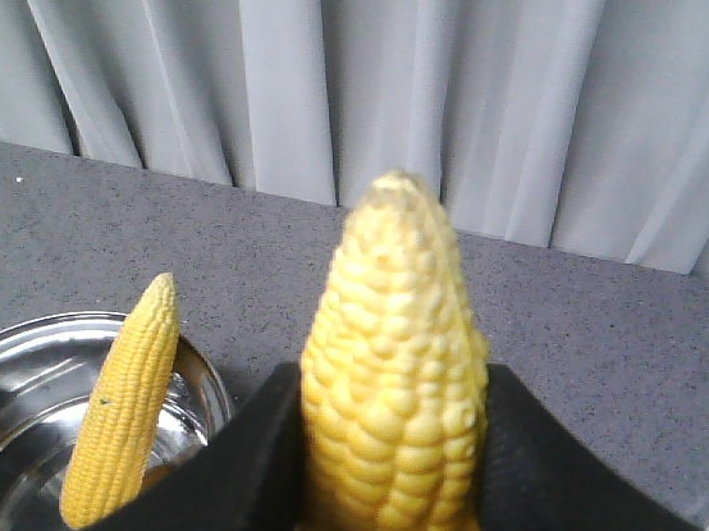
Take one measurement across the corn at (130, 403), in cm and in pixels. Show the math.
Actual size ≈ 4.4 cm
Edges: (92, 392), (157, 412)
Size in pixels = √((157 − 92)² + (412 − 392)²) = 68 px
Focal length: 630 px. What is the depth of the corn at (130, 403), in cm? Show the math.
Distance = focal length × actual size / size in pixels = 630 × 4.4 / 68 = 40.8 cm
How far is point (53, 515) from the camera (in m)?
0.481
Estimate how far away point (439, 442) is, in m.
0.098
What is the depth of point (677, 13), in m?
0.505
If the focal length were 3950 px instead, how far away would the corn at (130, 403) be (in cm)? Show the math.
Distance = focal length × actual size / size in pixels = 3950 × 4.4 / 68 = 255.6 cm
